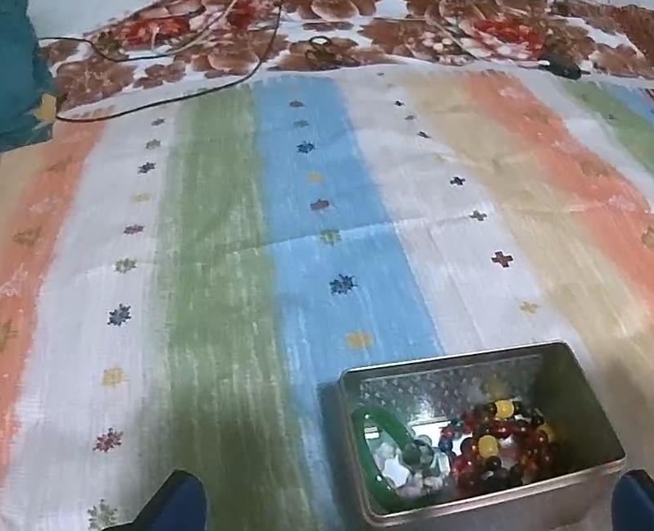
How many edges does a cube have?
Twelve edges.

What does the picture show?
An open metal container of beads and a green ring-shaped item sits on a striped cloth, with floral fabric and a dark cord behind it.

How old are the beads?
The photo can't show how old the beads are.

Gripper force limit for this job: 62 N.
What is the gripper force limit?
The gripper force limit is 62 N.

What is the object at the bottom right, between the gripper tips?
It is an open rectangular metal tin.

Let me know the depth of the striped cloth at (318, 256). Tell me briefly.
Somewhere near 43.6 centimeters.

